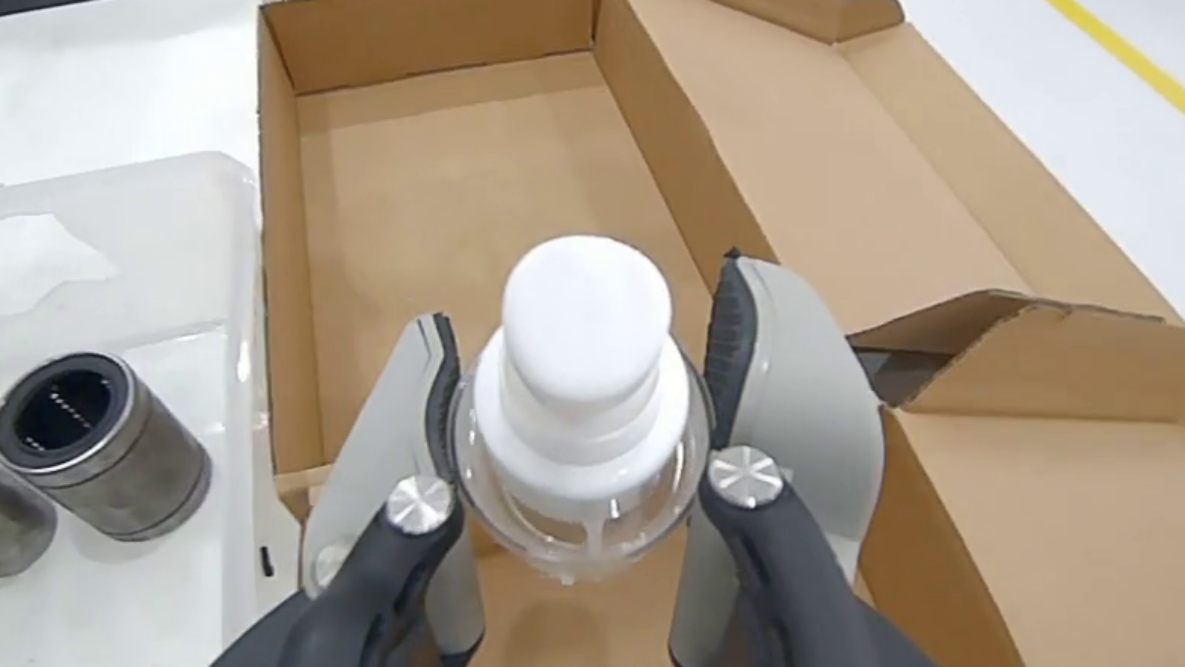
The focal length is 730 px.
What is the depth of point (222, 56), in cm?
50.2
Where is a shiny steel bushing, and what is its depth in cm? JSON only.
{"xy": [132, 479], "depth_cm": 27.3}
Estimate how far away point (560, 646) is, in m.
0.282
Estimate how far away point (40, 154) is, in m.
0.441
